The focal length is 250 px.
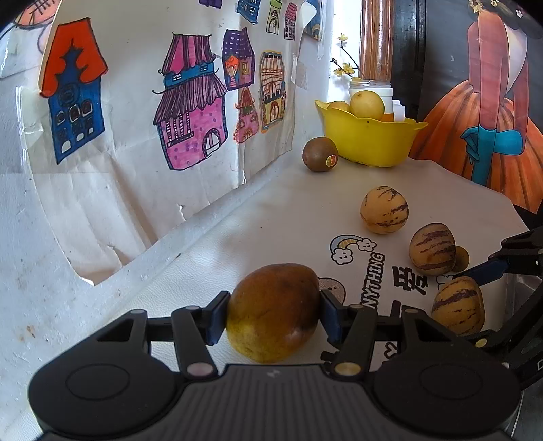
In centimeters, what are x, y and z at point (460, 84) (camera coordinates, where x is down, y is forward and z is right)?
(-45.8, 49.7, 56.5)

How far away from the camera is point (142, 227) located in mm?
151

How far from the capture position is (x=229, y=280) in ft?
0.652

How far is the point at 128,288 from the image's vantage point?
0.556 feet

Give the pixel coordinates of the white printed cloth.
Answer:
(272, 217)

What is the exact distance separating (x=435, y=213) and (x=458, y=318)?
0.751ft

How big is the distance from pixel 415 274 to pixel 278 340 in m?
0.164

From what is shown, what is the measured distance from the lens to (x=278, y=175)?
0.367 meters

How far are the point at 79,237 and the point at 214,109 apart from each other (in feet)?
0.497

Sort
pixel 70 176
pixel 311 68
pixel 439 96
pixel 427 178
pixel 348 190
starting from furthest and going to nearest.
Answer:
pixel 439 96 → pixel 427 178 → pixel 311 68 → pixel 348 190 → pixel 70 176

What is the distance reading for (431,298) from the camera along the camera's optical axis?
186 millimetres

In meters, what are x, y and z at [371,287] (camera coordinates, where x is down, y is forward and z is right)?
(0.044, 0.198, 0.083)

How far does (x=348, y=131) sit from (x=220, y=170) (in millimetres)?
264

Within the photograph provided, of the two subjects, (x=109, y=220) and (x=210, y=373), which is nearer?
(x=210, y=373)

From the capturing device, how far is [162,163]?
0.167 meters

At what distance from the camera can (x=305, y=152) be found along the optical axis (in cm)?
37.9

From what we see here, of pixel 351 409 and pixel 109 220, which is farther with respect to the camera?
pixel 109 220

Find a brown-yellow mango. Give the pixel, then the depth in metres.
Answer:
(275,295), 0.121 metres

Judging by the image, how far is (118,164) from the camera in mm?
133
